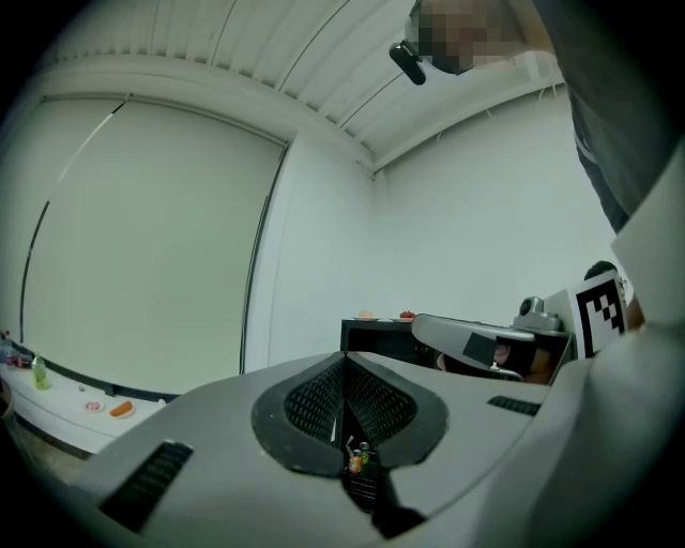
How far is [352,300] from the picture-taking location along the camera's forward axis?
4.278 feet

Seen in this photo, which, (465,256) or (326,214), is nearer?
(465,256)

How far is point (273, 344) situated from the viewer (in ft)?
2.907

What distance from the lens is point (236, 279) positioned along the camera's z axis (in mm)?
953

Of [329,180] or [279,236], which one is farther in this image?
[329,180]

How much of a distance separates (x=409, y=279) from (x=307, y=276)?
85.8 centimetres

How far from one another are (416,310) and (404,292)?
0.198 m

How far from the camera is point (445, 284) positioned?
1.114 m

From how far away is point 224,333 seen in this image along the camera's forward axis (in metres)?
0.843

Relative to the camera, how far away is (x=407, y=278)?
4.504 ft

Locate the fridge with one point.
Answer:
[375, 335]

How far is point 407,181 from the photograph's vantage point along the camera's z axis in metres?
1.505

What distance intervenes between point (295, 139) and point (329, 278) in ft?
4.524

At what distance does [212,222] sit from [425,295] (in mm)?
1671

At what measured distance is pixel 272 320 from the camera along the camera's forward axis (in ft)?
2.994

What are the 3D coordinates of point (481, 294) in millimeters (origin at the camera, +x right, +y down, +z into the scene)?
(921, 148, 906)

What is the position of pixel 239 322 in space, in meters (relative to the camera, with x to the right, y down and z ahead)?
(-0.685, 0.321, 0.914)
